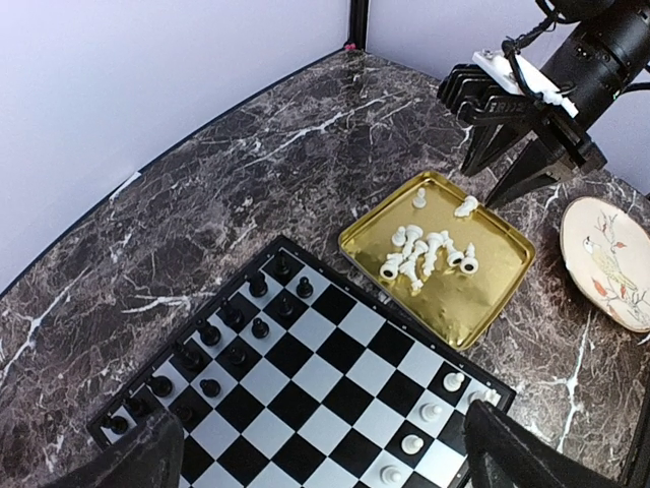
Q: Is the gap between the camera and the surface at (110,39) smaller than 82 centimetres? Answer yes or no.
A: Yes.
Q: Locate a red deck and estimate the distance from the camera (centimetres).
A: Not in this picture.
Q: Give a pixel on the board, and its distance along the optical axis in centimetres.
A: (345,351), 29 centimetres
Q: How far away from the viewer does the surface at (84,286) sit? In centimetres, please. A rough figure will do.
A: 35 centimetres.
